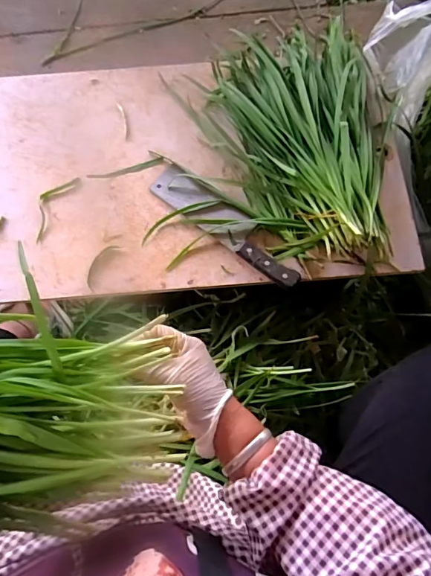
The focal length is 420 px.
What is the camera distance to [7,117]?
2.339 feet

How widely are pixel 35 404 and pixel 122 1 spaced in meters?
1.31

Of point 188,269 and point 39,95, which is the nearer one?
point 188,269

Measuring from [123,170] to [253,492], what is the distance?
20.07 inches

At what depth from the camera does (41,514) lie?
369 millimetres

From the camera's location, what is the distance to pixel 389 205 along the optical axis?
0.68 metres

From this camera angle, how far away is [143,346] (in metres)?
0.41

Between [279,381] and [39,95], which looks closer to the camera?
[279,381]

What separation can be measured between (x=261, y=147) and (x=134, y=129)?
0.21 metres

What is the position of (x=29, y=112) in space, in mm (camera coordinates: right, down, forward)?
(-320, -302, 718)

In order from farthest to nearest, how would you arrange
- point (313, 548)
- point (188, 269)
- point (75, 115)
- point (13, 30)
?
point (13, 30)
point (75, 115)
point (188, 269)
point (313, 548)

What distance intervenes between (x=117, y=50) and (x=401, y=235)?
3.155 ft

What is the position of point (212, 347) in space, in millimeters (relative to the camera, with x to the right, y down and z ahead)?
(-5, 92, 648)

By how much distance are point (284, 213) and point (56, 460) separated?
1.511 feet

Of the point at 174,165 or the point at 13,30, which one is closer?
the point at 174,165

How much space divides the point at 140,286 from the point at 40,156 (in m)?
0.29

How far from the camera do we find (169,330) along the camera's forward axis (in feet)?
1.43

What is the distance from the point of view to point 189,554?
34.7cm

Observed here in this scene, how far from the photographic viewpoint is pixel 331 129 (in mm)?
635

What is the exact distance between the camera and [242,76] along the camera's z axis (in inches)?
28.07

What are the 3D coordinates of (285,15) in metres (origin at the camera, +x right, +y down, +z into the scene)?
(0.205, -0.796, 1.220)

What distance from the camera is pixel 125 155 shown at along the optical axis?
2.245 ft

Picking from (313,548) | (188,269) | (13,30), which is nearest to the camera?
(313,548)
